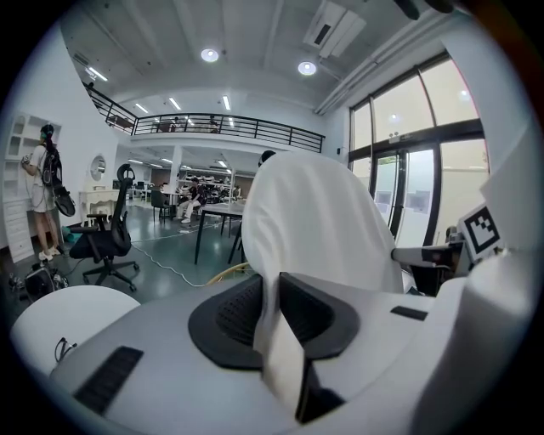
- Estimate the camera's range to point <382, 152>.
- roughly 8 feet
- Point <176, 154> is how far from the camera?
- roughly 11 feet
- Point <386, 199> or point <209, 135>: which one is farther away from the camera?
- point <209, 135>
- Distance of point <318, 129> from the lens?
- roughly 14 feet
- the depth at point <238, 123>?
- roughly 12 feet
